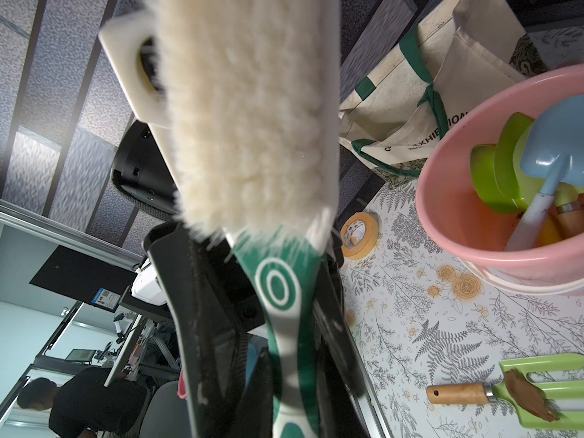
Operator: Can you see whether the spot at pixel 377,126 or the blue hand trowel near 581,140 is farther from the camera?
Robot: the spot at pixel 377,126
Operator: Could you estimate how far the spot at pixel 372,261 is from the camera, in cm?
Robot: 61.1 cm
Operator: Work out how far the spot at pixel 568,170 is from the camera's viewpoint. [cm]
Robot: 27.2 cm
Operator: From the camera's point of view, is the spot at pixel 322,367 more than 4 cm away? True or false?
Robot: true
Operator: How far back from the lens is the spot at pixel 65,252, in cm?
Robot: 74.8 cm
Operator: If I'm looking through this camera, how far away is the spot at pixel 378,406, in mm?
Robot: 447 mm
